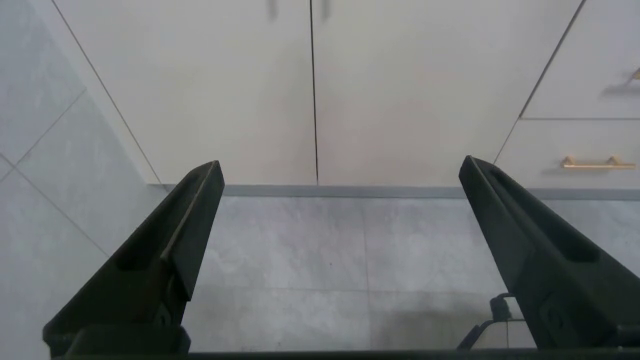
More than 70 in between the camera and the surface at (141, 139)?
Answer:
No
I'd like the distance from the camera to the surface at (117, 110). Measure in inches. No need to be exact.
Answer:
Approximately 27 in
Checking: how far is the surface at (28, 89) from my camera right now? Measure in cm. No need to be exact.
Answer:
Approximately 51 cm
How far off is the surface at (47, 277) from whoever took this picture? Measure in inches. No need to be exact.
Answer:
Approximately 22 in
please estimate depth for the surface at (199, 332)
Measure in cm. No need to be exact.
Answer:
Approximately 74 cm
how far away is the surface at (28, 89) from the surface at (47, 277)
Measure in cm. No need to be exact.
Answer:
Approximately 32 cm
